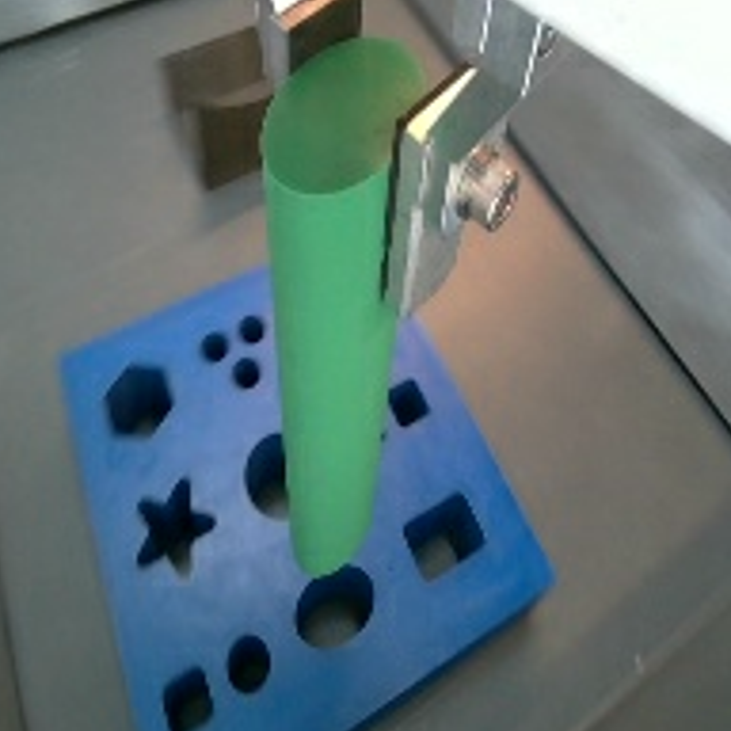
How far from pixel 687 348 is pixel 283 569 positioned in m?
0.347

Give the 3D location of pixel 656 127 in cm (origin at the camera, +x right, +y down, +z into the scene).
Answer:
(24.3, -15.0, 51.0)

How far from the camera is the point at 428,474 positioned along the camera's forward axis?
0.368 metres

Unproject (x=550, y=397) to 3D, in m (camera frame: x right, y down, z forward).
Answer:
(0.139, 0.018, 0.462)

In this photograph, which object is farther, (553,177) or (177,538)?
(553,177)

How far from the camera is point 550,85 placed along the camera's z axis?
56.5 centimetres

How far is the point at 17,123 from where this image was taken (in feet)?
1.734

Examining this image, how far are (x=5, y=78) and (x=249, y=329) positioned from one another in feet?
1.190

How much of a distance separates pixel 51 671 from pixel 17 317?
209 mm

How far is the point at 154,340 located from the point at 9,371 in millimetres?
127

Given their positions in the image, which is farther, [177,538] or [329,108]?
[177,538]

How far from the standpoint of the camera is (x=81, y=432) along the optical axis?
35.3 cm

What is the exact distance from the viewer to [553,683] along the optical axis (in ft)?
1.226

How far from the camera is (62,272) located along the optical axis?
0.463m

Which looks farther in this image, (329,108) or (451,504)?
(451,504)

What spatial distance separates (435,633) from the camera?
329 mm

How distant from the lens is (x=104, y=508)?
13.21 inches
